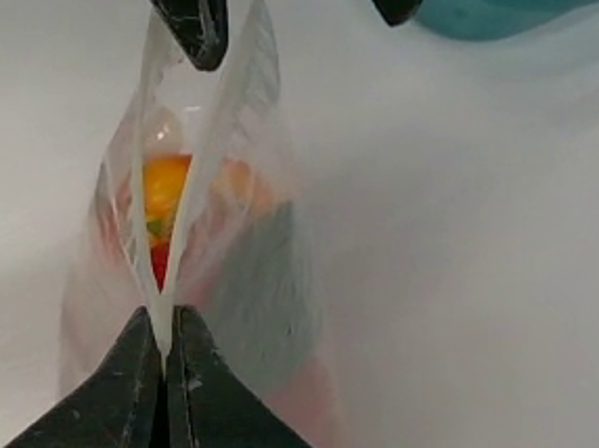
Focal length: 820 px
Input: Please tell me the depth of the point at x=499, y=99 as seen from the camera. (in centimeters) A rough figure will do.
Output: 51 centimeters
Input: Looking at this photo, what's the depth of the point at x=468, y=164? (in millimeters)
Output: 482 millimeters
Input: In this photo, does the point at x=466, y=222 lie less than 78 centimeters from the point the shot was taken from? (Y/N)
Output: Y
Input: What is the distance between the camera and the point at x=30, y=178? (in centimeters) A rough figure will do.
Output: 45 centimeters
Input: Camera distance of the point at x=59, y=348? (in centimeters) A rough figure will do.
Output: 41 centimeters
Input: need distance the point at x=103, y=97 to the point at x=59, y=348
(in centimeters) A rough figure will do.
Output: 16 centimeters
